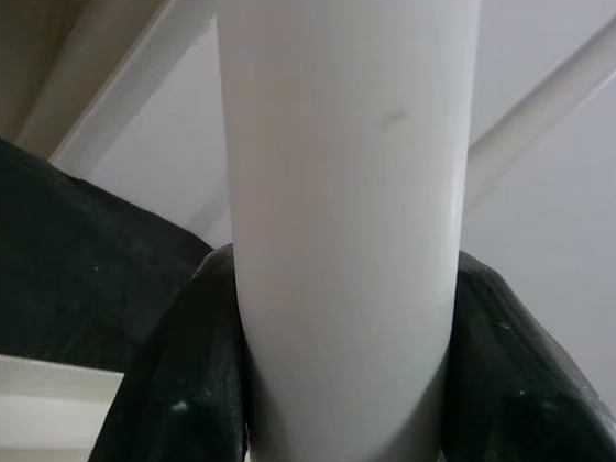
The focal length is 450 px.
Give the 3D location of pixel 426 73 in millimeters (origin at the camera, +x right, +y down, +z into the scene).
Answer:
(15, -20, 56)

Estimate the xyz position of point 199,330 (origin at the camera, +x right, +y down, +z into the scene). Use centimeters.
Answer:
(-1.5, 1.4, 6.1)

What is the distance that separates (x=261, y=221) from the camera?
0.197ft

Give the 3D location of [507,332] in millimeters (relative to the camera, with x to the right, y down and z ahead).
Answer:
(27, 14, 61)

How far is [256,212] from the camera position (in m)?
0.060

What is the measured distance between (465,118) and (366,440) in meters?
0.047

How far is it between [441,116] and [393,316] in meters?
0.027

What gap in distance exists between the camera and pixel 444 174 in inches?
2.39

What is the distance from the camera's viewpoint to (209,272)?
0.073 m

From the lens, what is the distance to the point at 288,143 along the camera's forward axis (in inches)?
2.23

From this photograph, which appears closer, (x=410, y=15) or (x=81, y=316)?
(x=410, y=15)

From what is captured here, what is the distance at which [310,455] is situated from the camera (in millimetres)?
65

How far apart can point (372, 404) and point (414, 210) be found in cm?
2.7

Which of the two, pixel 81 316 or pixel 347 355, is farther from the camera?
pixel 81 316

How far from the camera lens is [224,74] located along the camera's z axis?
0.205ft

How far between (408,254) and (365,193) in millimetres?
10

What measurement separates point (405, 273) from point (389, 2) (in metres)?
0.033

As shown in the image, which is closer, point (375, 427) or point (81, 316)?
point (375, 427)

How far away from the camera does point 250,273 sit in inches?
2.47

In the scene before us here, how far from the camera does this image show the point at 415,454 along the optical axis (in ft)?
0.219
